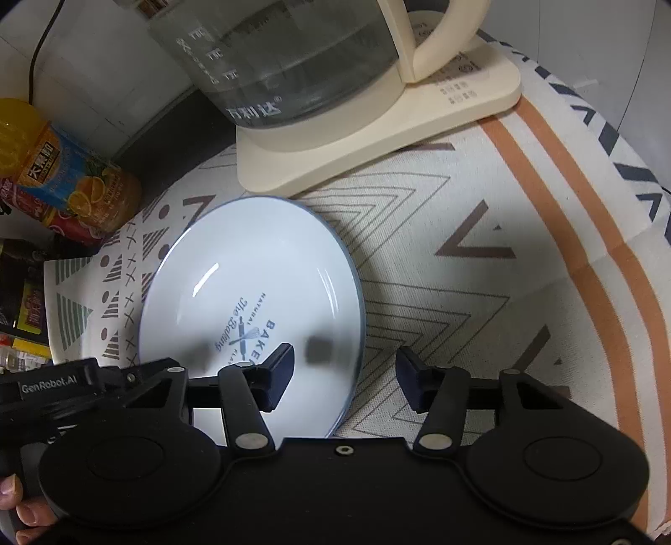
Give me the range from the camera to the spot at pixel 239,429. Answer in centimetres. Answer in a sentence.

From the lens, the spot at pixel 239,429 is about 6.0 centimetres away.

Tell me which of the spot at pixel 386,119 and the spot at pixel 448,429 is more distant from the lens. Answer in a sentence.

Comparing the spot at pixel 448,429 and the spot at pixel 386,119, the more distant object is the spot at pixel 386,119.

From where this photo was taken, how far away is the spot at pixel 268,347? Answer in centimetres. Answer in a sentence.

The z-distance from the camera to the spot at pixel 268,347 is 18.7 centimetres.

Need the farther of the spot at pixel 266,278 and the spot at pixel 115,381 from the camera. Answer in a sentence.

Of the spot at pixel 266,278 and the spot at pixel 115,381, the camera is farther from the spot at pixel 266,278.

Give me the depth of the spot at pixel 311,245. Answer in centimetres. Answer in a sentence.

The scene depth at the spot at pixel 311,245 is 17.5 centimetres.

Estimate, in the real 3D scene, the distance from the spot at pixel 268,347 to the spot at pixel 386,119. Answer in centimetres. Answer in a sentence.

In the real scene, the spot at pixel 268,347 and the spot at pixel 386,119 are separated by 16.4 centimetres, point to point.

